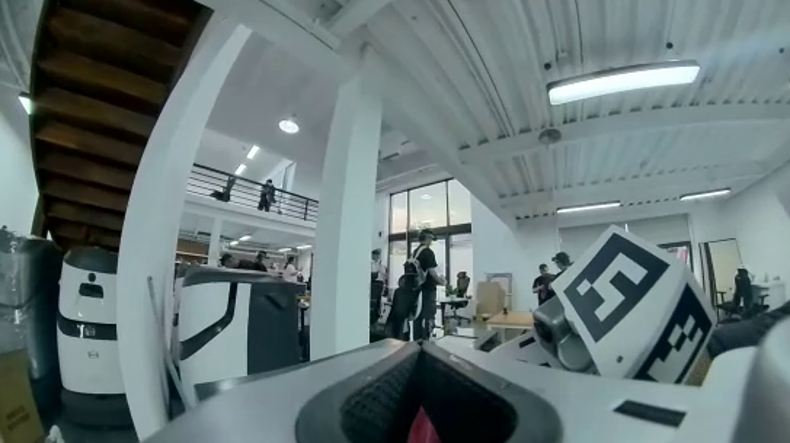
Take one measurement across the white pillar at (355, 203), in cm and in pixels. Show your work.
True span ≈ 29.2 cm
Opposite edges: (321, 202), (374, 205)
Span in pixels = √((374 − 321)² + (205 − 202)²) = 53 px
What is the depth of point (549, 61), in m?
1.255
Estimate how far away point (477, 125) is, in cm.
216.3
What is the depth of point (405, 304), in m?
2.310
